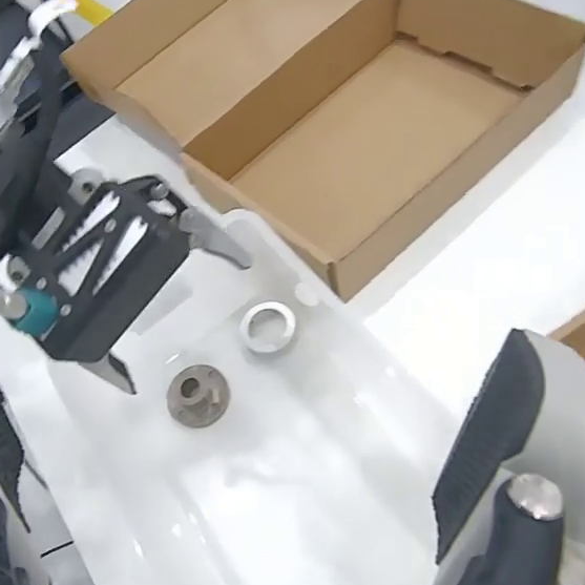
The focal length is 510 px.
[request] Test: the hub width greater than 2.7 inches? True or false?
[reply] false
